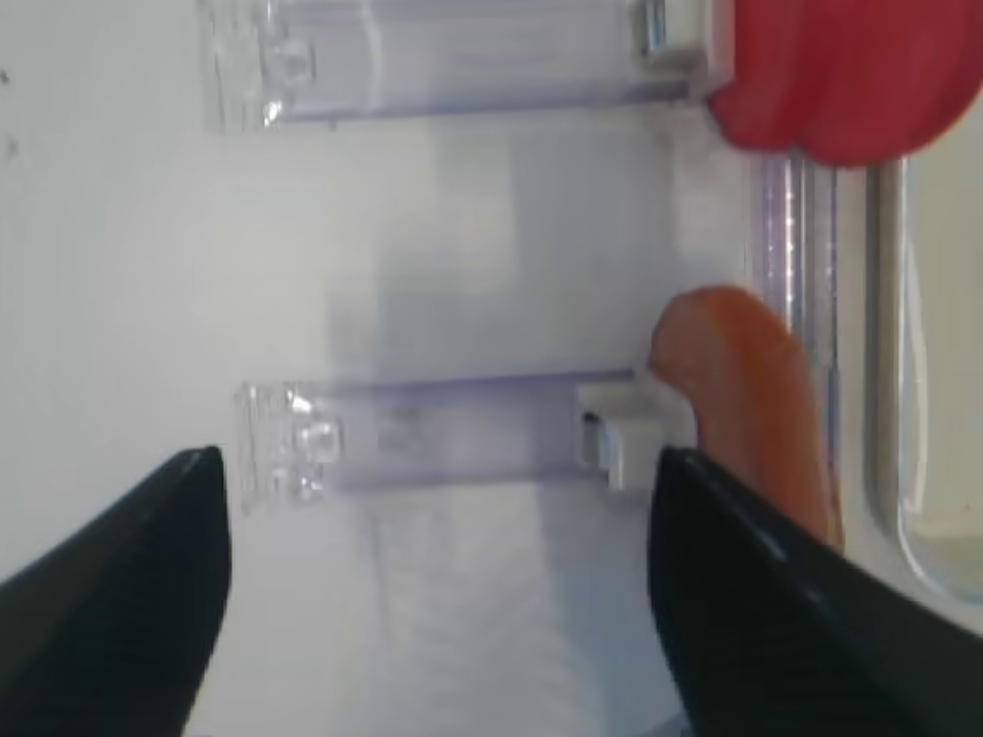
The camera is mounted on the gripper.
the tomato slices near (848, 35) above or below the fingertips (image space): Above.
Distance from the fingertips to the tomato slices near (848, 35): 14cm.
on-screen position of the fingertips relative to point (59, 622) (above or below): Above.
